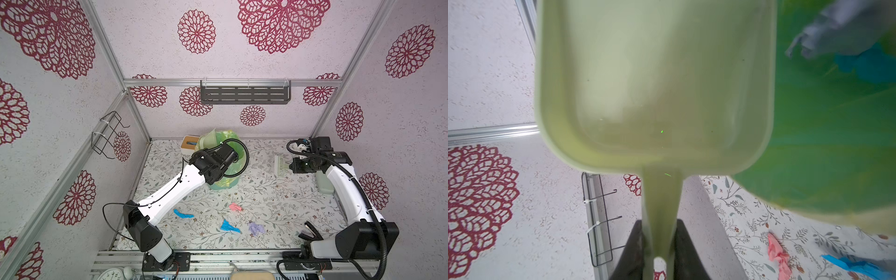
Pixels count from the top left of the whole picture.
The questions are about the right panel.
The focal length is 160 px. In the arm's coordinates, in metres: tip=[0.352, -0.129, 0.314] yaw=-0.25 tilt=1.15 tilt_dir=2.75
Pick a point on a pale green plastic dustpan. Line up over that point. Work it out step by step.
Pale green plastic dustpan: pixel (654, 72)
Where the gripper would land: (859, 145)
Error right in the picture ≈ -0.019 m
Error up in the picture ≈ 0.083 m
Picture right, in the arm's axes = (cos(yaw), sin(yaw)) = (cos(-0.25), sin(-0.25)) = (0.969, -0.247)
Picture up, in the arm's axes = (-sin(yaw), cos(yaw)) = (0.247, 0.969)
Move = error right × picture right + error up × picture up = -0.019 × (0.969, -0.247) + 0.083 × (0.247, 0.969) = (0.002, 0.085) m
New position = tip + move = (0.352, -0.129) + (0.002, 0.085) = (0.354, -0.044) m
Length of the move = √(0.002² + 0.085²) = 0.085 m
Lined up already (within 0.02 m)? 0.085 ≥ 0.02, so no
